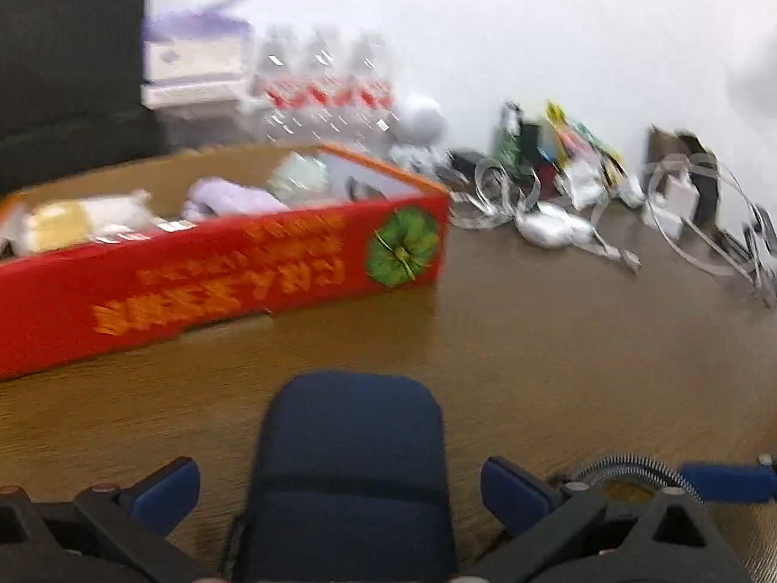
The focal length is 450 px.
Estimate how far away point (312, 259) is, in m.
0.263
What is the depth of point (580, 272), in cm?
36.2
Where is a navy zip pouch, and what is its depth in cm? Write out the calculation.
Location: (351, 466)
Edges: (250, 476), (447, 476)
Size in pixels = 447 - 250 = 197 px
Physical size: about 6.7 cm
Distance from the camera = focal length * physical size / size in pixels = 450 * 6.7 / 197 = 15.3 cm
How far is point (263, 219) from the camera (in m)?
0.234
